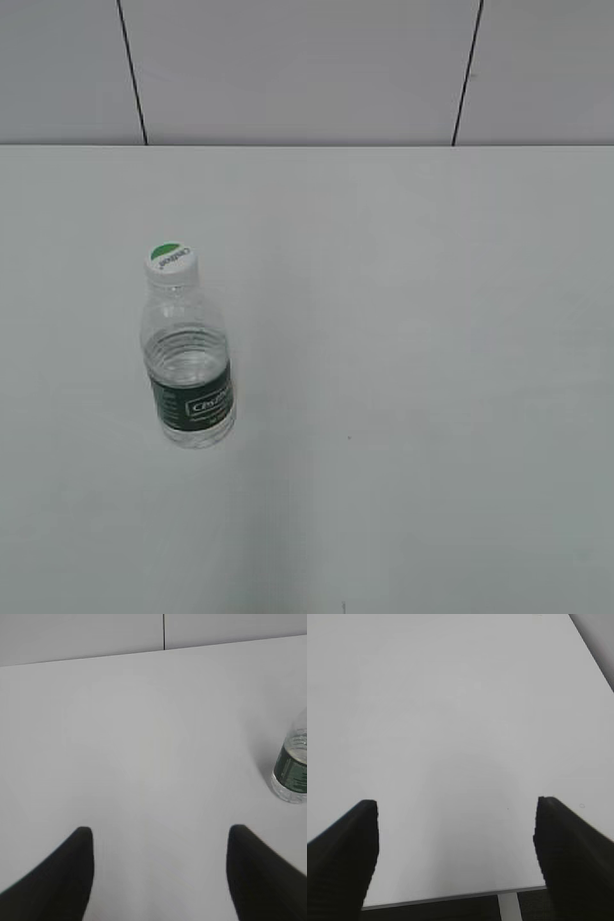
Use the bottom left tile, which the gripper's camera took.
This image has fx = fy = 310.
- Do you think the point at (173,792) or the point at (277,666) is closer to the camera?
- The point at (173,792).
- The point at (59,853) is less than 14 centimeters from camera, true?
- Yes.
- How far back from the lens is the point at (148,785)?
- 43.9 centimeters.
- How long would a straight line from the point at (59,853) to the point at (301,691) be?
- 59.2 centimeters.
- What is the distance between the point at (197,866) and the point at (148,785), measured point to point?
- 13.0 centimeters.
